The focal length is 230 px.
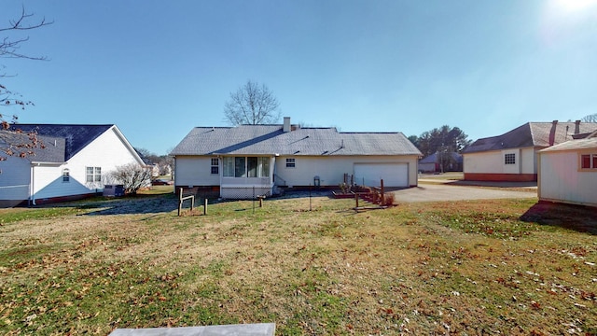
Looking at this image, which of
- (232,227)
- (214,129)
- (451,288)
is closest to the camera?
(451,288)

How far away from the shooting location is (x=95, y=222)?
9.08m

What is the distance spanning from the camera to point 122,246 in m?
6.18

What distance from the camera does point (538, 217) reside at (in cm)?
853

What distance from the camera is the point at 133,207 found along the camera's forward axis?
12430mm

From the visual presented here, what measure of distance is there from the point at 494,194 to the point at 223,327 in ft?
57.6

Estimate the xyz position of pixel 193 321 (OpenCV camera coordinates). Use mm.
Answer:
(-1426, 2085, 3137)

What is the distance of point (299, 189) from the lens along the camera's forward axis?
62.8 feet

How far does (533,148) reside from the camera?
2180 centimetres

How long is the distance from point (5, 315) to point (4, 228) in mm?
8271

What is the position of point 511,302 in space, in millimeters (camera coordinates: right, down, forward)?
(3167, 2003, 3430)

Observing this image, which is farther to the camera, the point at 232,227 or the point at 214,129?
the point at 214,129

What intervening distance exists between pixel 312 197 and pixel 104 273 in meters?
11.7

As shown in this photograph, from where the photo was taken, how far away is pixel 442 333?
2.87 m

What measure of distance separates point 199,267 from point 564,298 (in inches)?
247

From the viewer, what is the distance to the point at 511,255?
521 centimetres

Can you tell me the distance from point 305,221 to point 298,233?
61.2 inches

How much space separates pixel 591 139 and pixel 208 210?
696 inches

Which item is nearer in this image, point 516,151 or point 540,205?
point 540,205

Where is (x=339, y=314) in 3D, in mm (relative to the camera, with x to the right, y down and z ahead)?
(574, 2064, 3264)

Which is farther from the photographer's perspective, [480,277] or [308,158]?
[308,158]

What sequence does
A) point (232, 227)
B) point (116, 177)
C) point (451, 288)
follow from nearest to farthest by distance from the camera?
point (451, 288) → point (232, 227) → point (116, 177)

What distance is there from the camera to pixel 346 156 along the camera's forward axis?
19.5 m
